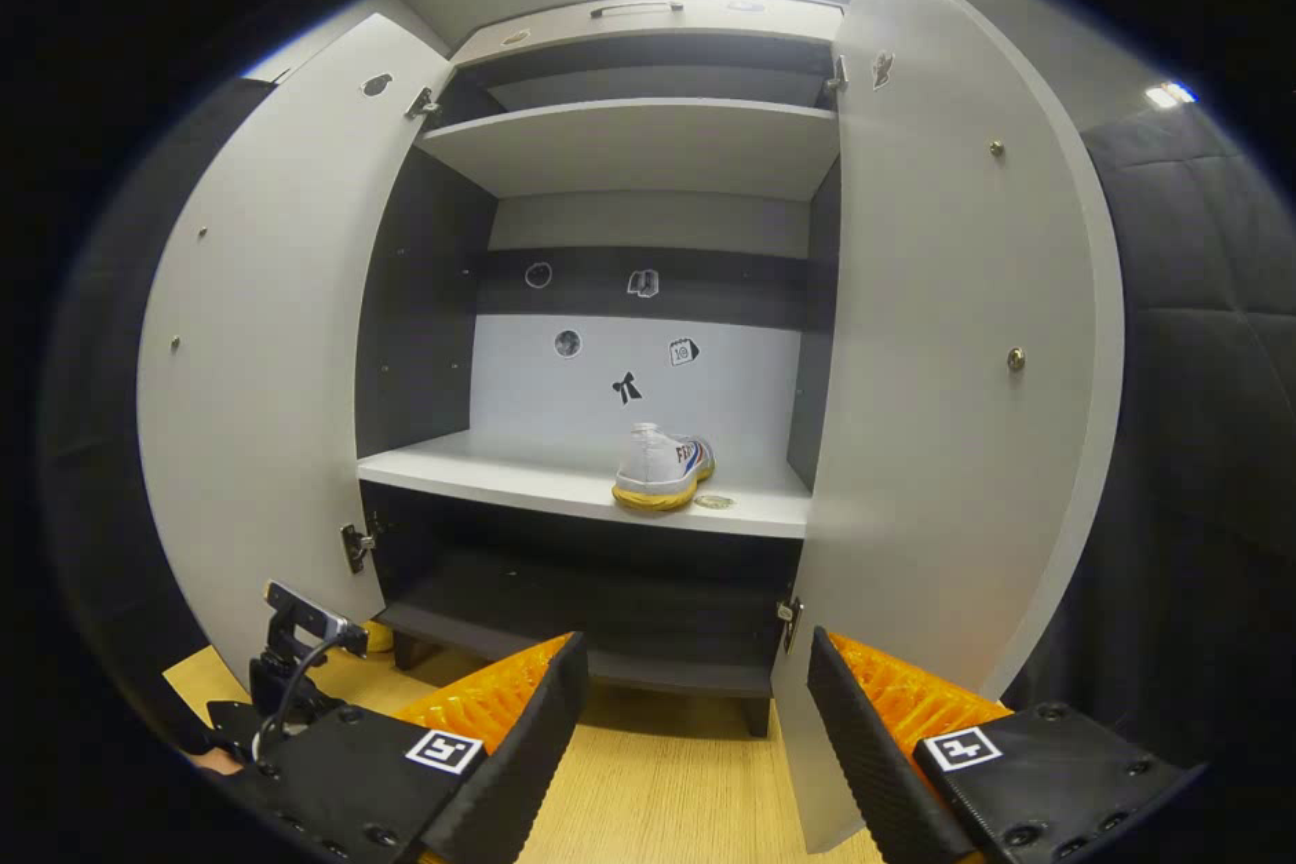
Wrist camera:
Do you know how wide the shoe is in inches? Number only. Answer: 2.6
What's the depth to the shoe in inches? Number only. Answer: 13.4
